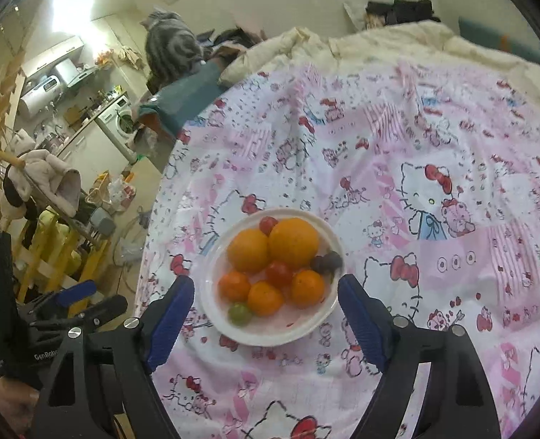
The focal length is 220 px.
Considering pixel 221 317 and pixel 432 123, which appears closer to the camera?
pixel 221 317

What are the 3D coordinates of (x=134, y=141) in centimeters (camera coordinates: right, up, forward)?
(-53.3, 30.8, 71.6)

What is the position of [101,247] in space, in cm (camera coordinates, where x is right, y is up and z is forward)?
(-113.6, -18.9, 117.1)

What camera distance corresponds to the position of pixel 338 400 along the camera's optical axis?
0.542 ft

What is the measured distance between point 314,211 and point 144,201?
164.1cm

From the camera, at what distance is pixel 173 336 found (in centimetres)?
8.2

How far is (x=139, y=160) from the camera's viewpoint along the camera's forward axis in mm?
2271

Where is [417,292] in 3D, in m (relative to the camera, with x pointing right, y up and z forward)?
(0.162, -0.080, 0.195)

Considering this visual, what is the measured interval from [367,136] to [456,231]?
22.1 cm

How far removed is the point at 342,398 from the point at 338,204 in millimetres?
258

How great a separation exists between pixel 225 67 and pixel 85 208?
6.157 feet

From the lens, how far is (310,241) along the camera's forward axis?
26.6 centimetres

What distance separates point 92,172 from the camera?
1.78 meters

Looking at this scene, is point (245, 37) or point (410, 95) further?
point (245, 37)

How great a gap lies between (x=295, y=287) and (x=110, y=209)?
6.812 ft

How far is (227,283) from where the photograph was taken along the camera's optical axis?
0.27 metres

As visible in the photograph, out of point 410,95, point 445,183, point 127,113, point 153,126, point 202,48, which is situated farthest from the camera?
point 127,113

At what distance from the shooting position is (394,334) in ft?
0.21

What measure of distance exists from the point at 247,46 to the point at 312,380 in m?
1.37

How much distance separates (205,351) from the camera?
0.24m

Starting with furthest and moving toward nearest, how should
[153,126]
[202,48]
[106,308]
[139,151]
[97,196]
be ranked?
[97,196] > [139,151] > [202,48] > [153,126] > [106,308]

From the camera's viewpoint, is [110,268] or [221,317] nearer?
[221,317]

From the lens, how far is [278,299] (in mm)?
249
